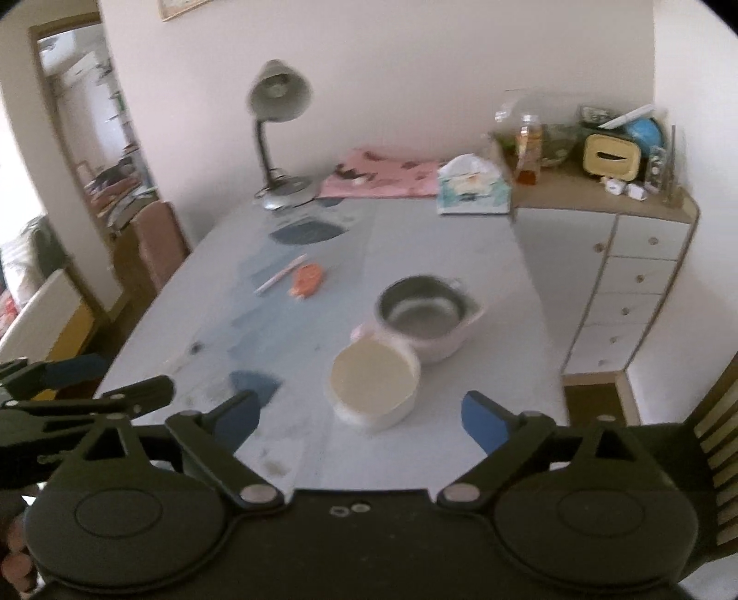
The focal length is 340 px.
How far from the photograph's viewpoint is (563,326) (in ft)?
3.21

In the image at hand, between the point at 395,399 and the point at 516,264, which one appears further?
the point at 516,264

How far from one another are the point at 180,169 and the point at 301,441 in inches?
47.53

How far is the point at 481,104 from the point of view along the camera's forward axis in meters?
0.85

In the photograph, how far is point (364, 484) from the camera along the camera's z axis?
1.214 feet

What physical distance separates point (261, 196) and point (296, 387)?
694 mm

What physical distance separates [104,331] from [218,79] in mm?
1869

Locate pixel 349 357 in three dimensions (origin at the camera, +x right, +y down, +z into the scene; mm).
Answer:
(-16, 55, 445)

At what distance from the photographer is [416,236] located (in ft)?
2.34

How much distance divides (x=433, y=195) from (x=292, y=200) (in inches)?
15.20

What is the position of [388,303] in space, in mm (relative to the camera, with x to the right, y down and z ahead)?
(37, -15, 491)

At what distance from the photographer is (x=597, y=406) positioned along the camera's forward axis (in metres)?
1.10

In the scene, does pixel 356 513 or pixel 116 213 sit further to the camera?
pixel 116 213

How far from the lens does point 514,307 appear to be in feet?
1.73

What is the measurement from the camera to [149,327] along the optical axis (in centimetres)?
63.9

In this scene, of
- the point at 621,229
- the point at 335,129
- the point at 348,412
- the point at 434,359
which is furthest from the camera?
the point at 335,129

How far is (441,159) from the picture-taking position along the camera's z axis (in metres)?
1.00

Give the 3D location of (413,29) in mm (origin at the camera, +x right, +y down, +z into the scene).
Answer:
(145, -807, 717)

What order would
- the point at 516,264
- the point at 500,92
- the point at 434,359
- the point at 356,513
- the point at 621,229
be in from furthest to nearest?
the point at 500,92 > the point at 621,229 > the point at 516,264 > the point at 434,359 > the point at 356,513

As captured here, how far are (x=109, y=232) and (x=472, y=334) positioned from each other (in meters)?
2.50

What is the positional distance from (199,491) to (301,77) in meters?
0.79

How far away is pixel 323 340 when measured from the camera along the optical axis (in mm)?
545
